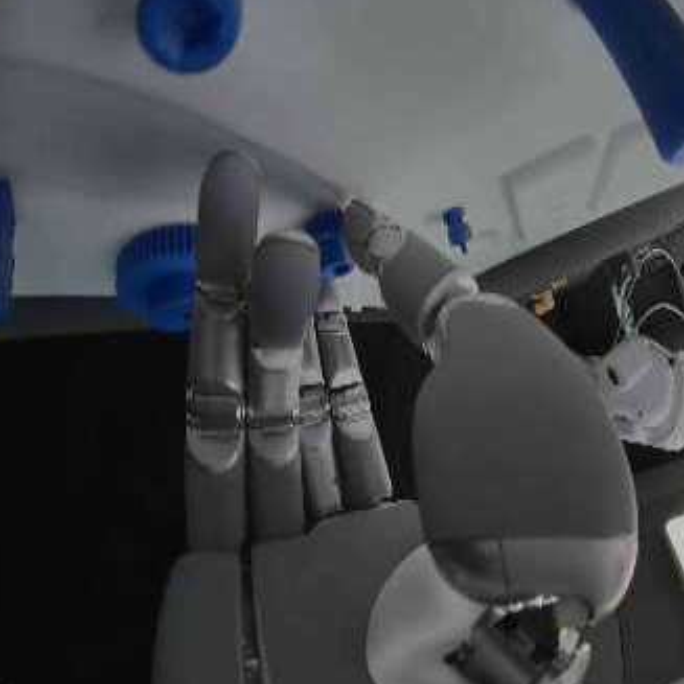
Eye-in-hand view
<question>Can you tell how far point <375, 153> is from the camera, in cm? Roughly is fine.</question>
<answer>10 centimeters.</answer>
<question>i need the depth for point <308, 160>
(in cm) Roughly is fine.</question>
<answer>9 centimeters.</answer>
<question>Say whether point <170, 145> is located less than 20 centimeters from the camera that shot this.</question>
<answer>Yep.</answer>
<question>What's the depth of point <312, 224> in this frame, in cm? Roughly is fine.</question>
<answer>13 centimeters.</answer>
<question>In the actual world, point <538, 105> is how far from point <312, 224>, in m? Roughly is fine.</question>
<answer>0.10 meters.</answer>
